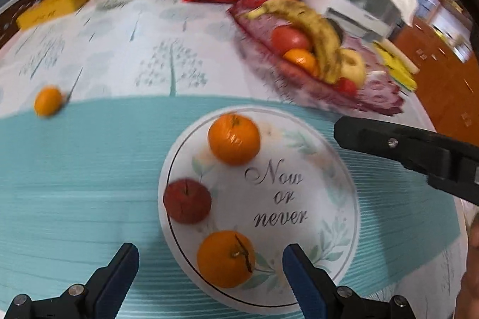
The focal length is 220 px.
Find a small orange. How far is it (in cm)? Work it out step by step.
Location: (233, 137)
Endpoints: (215, 120), (253, 158)
Size in the image = √((253 - 215)² + (158 - 120)²) = 54 px
True size ≈ 4.3 cm
Distance = focal length · true size / size in the image = 220 · 4.3 / 54 = 17.5 cm
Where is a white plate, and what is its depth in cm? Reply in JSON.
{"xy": [294, 193], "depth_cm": 18.9}
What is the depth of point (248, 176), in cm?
18.9
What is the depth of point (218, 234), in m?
0.14
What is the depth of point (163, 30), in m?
0.27
